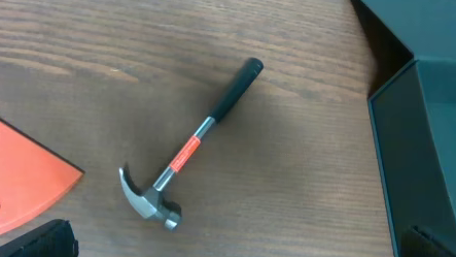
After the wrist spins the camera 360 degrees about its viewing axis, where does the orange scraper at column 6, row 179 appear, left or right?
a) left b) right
a)
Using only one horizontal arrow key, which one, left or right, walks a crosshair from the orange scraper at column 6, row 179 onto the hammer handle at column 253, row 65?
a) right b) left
a)
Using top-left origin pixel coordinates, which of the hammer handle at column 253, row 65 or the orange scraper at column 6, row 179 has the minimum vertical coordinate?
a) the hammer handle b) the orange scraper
a)
